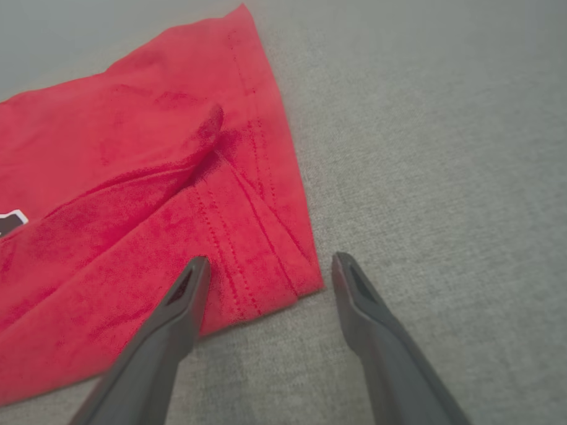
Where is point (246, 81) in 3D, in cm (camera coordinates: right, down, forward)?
(-2.1, -7.1, 17.2)

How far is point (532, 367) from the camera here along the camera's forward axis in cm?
8.0

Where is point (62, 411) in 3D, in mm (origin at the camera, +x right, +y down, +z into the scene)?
(-81, 73, 101)

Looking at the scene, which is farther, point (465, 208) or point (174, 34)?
point (174, 34)

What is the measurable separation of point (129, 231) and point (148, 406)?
8.7cm

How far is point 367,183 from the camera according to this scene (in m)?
0.122

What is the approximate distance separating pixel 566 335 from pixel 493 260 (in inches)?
1.04

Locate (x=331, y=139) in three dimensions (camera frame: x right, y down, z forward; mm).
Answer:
(21, -32, 139)

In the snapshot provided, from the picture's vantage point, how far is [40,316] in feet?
0.370

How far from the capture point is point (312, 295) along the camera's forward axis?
102mm

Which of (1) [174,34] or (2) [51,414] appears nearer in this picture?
(2) [51,414]

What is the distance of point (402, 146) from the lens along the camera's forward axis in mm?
128

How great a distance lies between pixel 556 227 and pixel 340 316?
0.243 feet

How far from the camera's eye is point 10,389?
10.7 centimetres

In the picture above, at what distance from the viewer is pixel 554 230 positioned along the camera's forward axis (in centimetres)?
9.8

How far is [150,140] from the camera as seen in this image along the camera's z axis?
16.0 centimetres

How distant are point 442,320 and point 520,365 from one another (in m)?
0.021

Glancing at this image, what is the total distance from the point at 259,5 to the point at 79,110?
151mm

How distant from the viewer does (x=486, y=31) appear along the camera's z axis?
16.1 cm

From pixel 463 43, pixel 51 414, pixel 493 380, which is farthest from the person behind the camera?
pixel 463 43

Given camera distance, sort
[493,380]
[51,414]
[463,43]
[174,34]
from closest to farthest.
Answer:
[493,380]
[51,414]
[463,43]
[174,34]

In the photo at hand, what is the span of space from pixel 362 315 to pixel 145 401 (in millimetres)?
54

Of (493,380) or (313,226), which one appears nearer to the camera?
(493,380)
